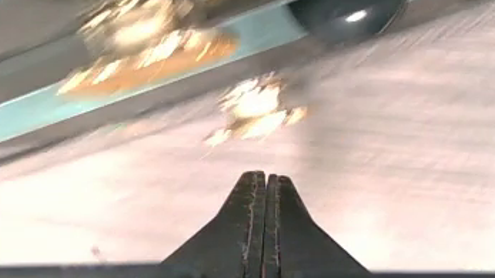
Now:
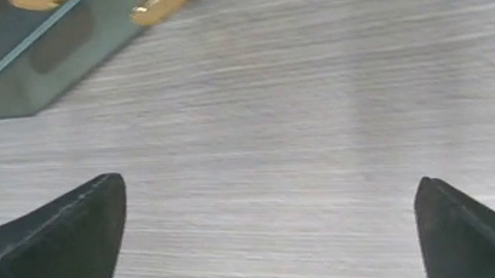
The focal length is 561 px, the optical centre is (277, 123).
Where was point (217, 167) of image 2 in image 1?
out of view
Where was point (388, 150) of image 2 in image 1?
out of view
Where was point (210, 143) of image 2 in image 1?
hidden
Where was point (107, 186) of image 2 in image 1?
on the gripper
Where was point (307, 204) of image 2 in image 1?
out of view
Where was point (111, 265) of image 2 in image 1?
on the gripper
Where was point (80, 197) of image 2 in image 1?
on the gripper
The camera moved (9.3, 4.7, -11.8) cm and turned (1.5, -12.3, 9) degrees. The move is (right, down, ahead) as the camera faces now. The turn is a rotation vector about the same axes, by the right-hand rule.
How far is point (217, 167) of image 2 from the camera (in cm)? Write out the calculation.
In image 1: out of view, so can't triangulate
Estimated depth ≈ 36.0 cm
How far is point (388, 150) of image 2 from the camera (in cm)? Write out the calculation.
In image 1: out of view, so can't triangulate
Estimated depth ≈ 31.2 cm
